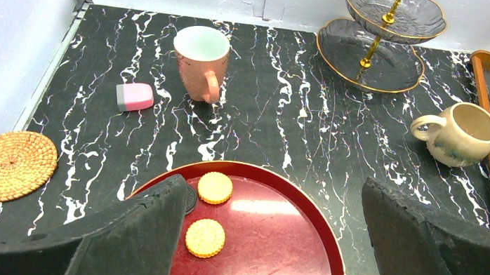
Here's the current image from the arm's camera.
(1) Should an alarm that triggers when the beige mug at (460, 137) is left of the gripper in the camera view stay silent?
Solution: yes
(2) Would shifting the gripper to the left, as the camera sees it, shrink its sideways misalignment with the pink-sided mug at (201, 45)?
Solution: yes
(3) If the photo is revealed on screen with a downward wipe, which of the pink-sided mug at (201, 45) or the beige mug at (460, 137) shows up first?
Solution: the pink-sided mug
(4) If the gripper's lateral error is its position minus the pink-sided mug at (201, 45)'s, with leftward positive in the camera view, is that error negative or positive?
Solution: negative
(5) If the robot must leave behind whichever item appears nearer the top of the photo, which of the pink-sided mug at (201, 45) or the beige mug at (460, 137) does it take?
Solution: the beige mug
